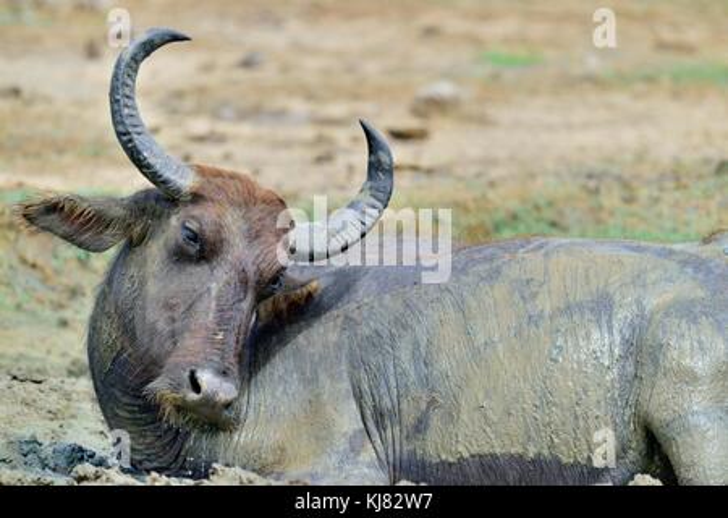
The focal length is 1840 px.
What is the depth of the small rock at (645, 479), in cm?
810.9
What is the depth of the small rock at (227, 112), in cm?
1984.4
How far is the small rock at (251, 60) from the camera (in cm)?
2281.2
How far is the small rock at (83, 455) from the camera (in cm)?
933.6
